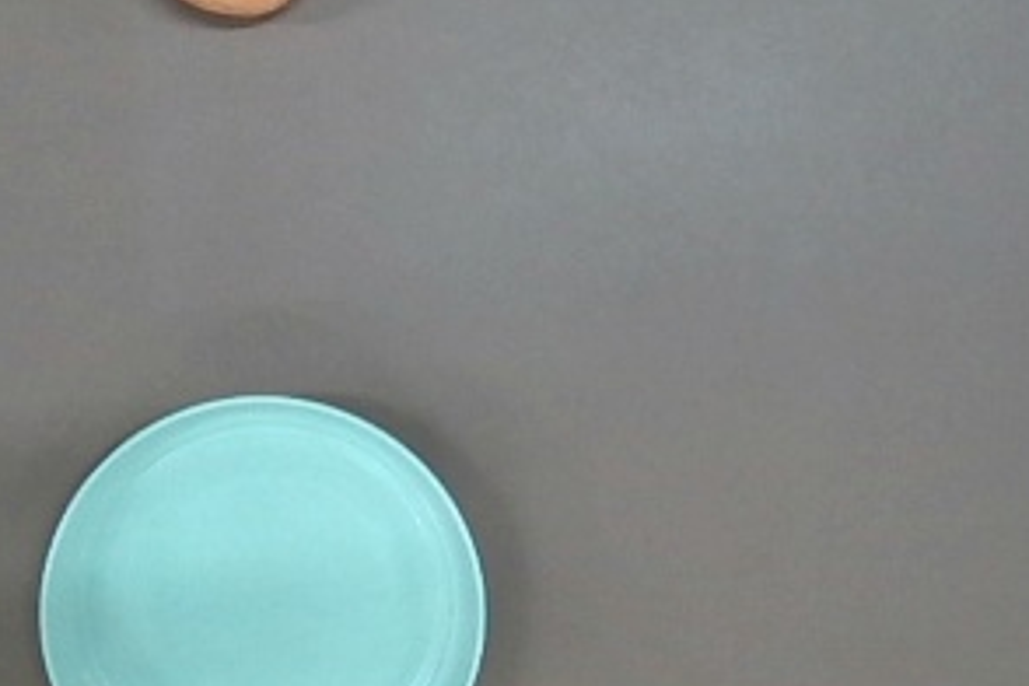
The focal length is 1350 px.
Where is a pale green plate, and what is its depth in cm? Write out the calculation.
Position in the image: (260, 600)
Edges: (43, 614), (484, 614)
Size in pixels = 484 - 43 = 441 px
Physical size ≈ 19.9 cm
Depth = focal length * physical size / size in pixels = 1350 * 19.9 / 441 = 60.9 cm
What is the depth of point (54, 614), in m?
0.606
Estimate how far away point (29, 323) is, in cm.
62.4
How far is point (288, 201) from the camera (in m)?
0.627
